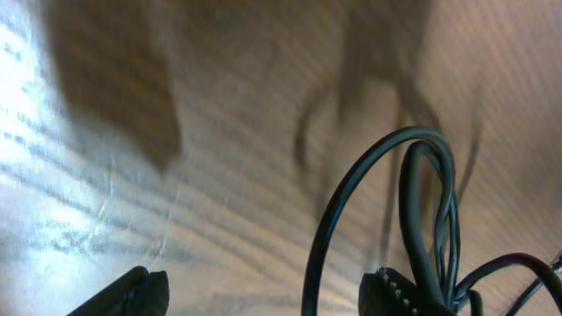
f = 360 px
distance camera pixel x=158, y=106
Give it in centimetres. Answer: 10.4 cm.
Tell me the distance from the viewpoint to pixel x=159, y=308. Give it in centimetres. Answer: 10.2 cm.
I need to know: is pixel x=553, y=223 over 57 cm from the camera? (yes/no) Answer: No.
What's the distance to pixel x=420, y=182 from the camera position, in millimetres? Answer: 167 mm.
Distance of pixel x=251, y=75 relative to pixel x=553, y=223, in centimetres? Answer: 23.1 cm.
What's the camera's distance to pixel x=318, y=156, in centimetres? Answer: 13.6 cm.
